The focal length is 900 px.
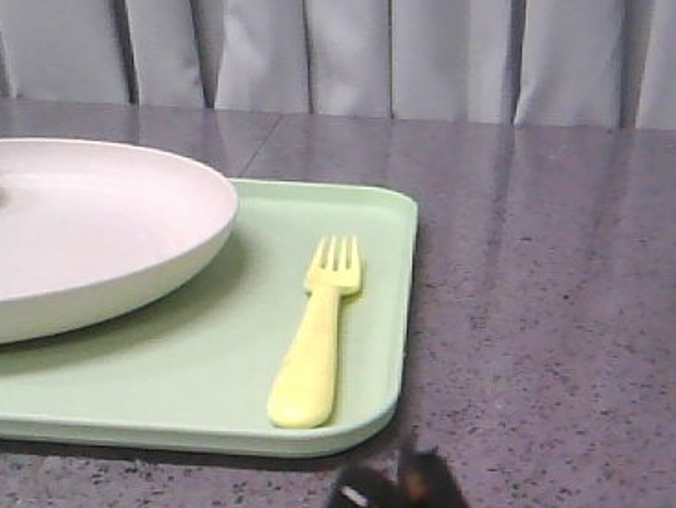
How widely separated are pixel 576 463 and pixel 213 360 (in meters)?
0.142

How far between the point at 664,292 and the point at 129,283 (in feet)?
0.803

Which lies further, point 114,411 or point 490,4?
point 490,4

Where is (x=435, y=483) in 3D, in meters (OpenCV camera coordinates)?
(0.011, 0.027, 0.103)

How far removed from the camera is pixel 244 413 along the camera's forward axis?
1.027 feet

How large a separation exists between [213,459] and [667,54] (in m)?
0.563

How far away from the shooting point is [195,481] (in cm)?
27.9

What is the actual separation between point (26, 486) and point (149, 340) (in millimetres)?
96

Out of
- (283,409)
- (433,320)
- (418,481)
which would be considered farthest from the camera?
(433,320)

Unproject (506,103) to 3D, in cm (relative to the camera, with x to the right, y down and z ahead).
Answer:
(13.8, -12.3, 74.0)

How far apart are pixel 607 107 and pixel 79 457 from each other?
0.564 metres

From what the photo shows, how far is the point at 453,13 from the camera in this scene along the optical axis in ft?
2.362

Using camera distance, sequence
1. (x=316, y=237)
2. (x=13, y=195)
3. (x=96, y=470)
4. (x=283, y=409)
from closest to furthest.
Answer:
(x=96, y=470), (x=283, y=409), (x=316, y=237), (x=13, y=195)

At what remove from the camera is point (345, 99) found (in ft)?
2.487

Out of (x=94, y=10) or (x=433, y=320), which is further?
(x=94, y=10)

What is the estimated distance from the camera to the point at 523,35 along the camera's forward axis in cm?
72.3

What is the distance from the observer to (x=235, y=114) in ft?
2.461

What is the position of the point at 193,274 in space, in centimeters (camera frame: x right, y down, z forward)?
(-6.2, 0.9, 38.8)

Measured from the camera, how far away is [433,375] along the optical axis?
345mm

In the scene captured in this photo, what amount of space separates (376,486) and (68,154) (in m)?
0.455

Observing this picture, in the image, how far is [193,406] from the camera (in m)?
0.318

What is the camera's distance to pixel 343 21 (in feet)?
2.412

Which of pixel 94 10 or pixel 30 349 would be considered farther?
pixel 94 10
